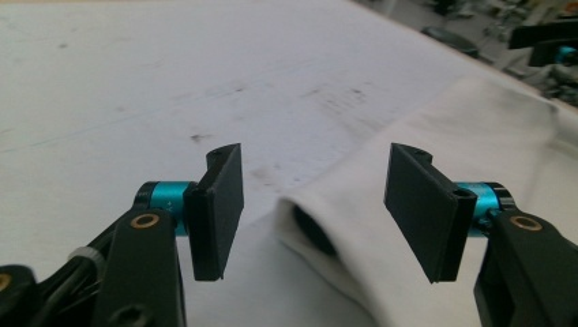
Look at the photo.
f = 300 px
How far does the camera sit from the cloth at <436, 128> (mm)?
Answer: 290
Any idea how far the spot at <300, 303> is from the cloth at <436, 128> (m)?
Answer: 0.230
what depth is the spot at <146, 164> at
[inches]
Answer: 6.9
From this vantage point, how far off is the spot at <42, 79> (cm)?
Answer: 20.8
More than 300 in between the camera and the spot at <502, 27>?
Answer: no
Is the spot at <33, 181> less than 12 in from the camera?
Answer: yes
